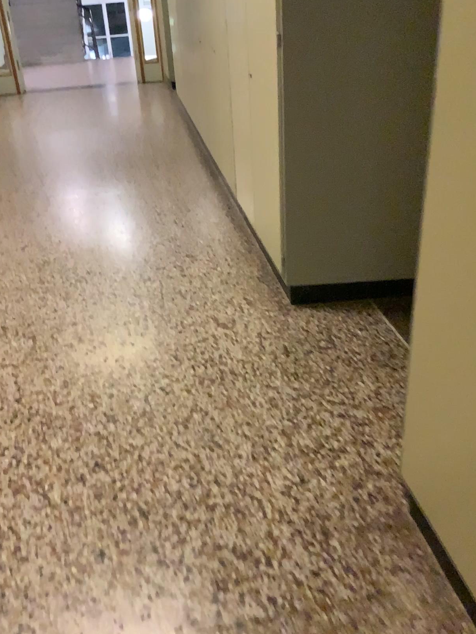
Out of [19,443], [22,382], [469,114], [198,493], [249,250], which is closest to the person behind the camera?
[469,114]

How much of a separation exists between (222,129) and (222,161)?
0.28 m

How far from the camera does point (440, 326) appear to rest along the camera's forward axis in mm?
1353

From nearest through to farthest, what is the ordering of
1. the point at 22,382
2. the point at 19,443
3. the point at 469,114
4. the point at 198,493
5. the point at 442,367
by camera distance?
the point at 469,114
the point at 442,367
the point at 198,493
the point at 19,443
the point at 22,382

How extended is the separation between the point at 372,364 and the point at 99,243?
2.00 m

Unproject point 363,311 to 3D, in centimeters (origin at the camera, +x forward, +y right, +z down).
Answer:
(287, 58, -2)

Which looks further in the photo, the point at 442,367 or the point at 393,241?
the point at 393,241

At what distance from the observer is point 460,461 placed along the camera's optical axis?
134cm

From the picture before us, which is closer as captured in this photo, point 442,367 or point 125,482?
point 442,367

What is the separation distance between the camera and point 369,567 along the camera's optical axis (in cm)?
163

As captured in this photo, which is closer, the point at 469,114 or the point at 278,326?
the point at 469,114

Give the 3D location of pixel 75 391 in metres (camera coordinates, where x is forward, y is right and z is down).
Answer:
(2.43, -0.63, 0.29)

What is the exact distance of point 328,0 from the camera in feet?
7.78

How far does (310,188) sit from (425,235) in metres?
1.38

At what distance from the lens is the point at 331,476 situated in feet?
6.36

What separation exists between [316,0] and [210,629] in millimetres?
2163

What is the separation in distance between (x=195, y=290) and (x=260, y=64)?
1099 millimetres

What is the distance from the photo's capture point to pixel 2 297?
126 inches

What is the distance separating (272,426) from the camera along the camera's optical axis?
2173mm

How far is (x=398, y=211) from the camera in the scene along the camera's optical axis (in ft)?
9.10

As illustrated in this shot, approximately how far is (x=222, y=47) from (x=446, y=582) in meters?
3.38

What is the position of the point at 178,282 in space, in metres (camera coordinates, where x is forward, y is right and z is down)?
(3.24, -0.31, -0.18)

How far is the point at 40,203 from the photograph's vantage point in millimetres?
4560
